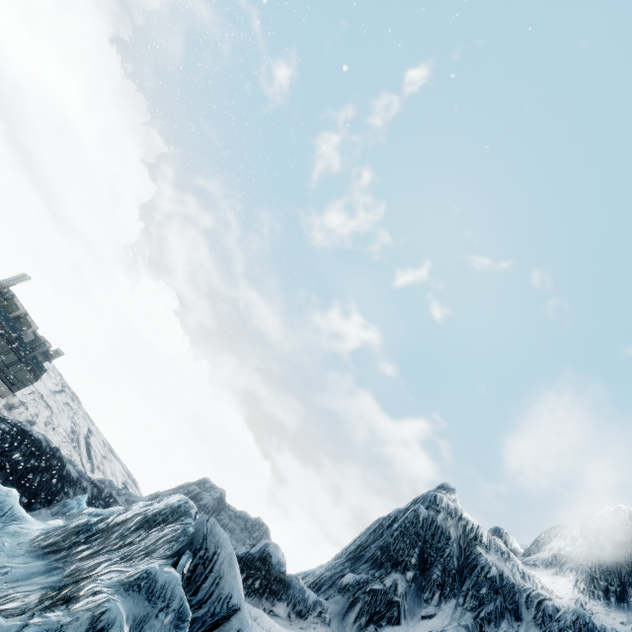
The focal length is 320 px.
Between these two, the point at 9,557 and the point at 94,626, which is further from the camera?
the point at 9,557

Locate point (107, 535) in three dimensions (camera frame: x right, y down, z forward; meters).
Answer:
(-3.40, 3.57, 5.14)

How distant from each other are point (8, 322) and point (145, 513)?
2996 cm

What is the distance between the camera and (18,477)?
17281 mm

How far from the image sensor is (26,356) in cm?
2736

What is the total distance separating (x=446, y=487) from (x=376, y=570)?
920cm

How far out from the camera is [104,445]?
55844mm

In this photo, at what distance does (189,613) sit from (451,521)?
22.1 m

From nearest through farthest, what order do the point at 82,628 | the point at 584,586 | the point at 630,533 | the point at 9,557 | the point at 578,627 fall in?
1. the point at 82,628
2. the point at 9,557
3. the point at 578,627
4. the point at 584,586
5. the point at 630,533

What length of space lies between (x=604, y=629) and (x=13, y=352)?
42462 millimetres

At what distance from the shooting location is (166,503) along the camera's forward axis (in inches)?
233

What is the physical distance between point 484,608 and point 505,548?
6739 millimetres

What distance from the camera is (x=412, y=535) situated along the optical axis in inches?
733

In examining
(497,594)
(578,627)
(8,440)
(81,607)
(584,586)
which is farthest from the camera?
(584,586)

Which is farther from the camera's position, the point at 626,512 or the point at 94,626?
the point at 626,512

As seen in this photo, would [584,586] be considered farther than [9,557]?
Yes

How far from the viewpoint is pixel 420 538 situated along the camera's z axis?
18641 mm

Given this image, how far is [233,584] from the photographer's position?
16.4 feet

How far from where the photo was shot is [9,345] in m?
26.0

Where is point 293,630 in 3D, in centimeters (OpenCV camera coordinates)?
(-89, 1266, 1272)

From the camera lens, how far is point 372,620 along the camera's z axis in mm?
14242

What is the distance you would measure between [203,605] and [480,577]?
19.3 m

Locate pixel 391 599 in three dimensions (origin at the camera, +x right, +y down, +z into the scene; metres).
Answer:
(3.61, 13.57, 15.10)
